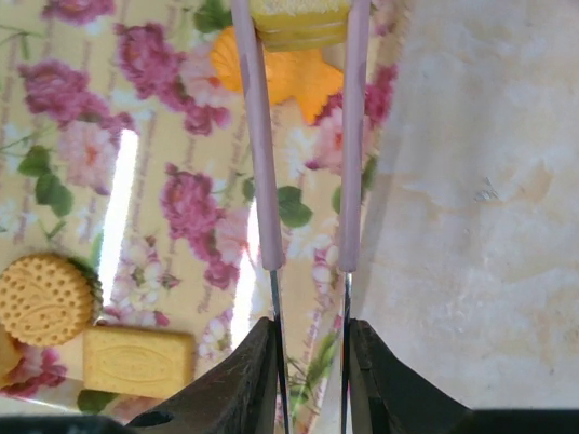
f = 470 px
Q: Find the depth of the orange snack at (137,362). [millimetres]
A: Close to 240mm.
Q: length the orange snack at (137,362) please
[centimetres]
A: Somewhere around 5.7cm.
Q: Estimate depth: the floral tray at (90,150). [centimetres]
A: The camera is 23.2cm from the floral tray at (90,150).
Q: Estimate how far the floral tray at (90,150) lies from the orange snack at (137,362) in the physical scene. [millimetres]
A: 109mm
